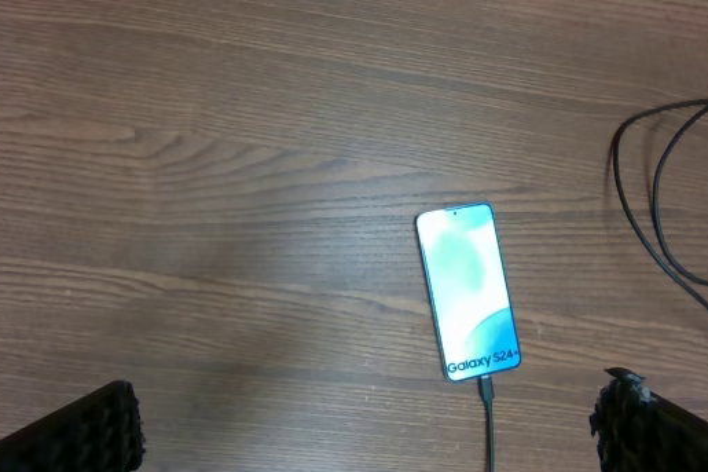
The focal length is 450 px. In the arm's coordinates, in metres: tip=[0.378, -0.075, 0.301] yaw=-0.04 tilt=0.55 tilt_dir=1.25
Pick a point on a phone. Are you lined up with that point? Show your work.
Phone: pixel (462, 260)
Going straight down, the gripper lands at: (294, 310)
Offset right in the image ≈ 0.153 m
Offset up in the image ≈ 0.047 m
Image right, in the arm's axes = (cos(yaw), sin(yaw)) = (cos(-0.04), sin(-0.04)) = (0.999, -0.040)
Image up, in the arm's axes = (-sin(yaw), cos(yaw)) = (0.040, 0.999)
Move = offset right × image right + offset up × image up = 0.153 × (0.999, -0.040) + 0.047 × (0.040, 0.999) = (0.155, 0.041) m
New position = tip + move = (0.378, -0.075) + (0.155, 0.041) = (0.533, -0.034) m
Length of the move = √(0.155² + 0.041²) = 0.160 m
Lined up (within 0.02 m)? 0.160 ≥ 0.02, so no
